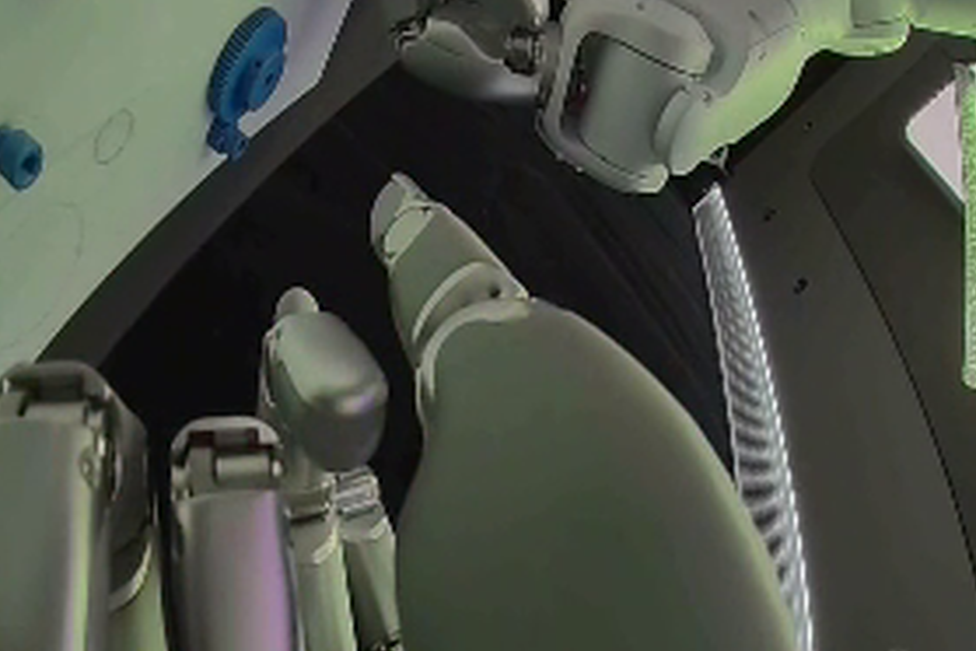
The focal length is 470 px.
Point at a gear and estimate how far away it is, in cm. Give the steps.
Pixel: (250, 75)
Opposite edges: (225, 116), (275, 16)
Span in the image = √((275 - 225)² + (116 - 16)²) = 112 px
Real span ≈ 5.4 cm
Depth = focal length × real span / span in the image = 470 × 5.4 / 112 = 22.7 cm
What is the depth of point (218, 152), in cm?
27.1
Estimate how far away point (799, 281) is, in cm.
174.0
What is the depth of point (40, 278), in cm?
17.2
